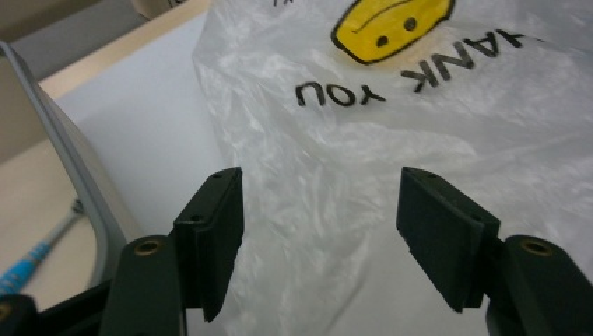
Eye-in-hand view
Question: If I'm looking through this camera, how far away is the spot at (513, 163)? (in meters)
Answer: 0.210 m

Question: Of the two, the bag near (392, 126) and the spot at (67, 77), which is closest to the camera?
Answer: the bag near (392, 126)

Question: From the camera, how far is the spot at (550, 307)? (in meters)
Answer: 0.050 m

